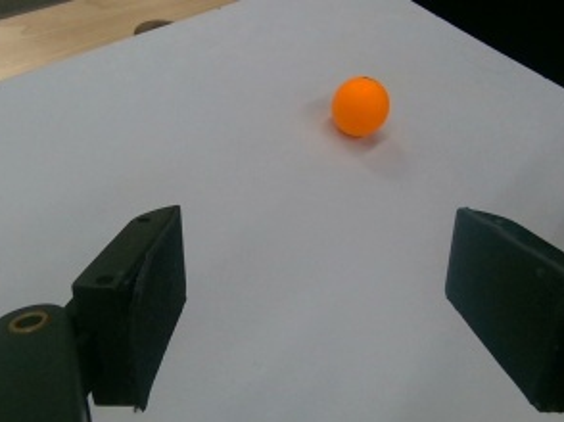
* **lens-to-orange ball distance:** 278 mm.
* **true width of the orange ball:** 37 mm.
